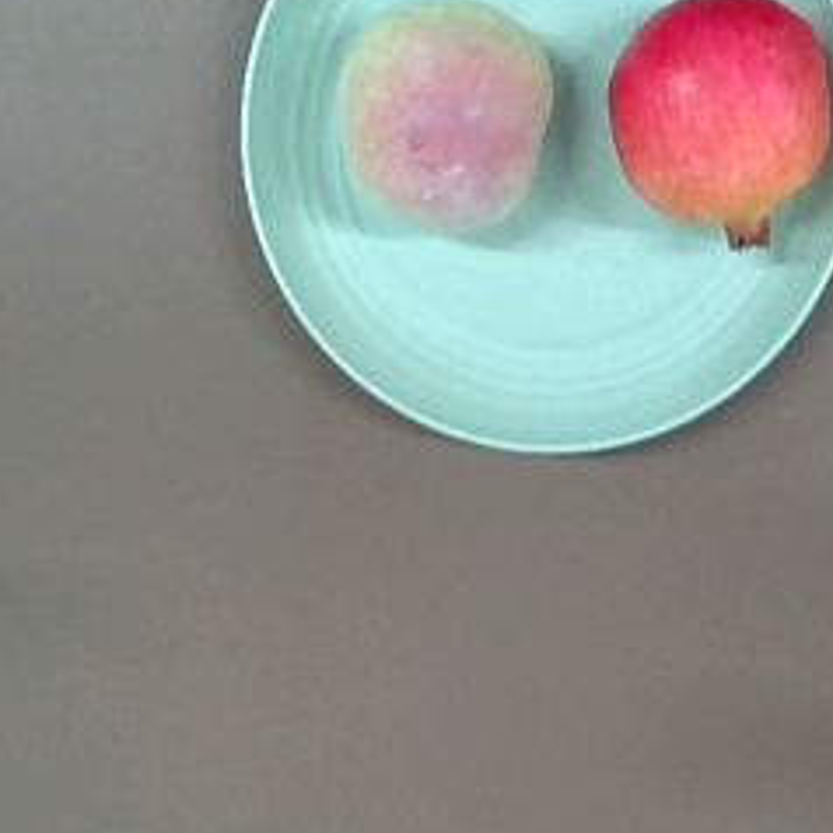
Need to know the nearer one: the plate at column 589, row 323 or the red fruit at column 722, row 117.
The red fruit.
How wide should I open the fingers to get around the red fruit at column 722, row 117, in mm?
74 mm.
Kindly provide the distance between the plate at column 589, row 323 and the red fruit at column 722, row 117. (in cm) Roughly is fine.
11 cm.
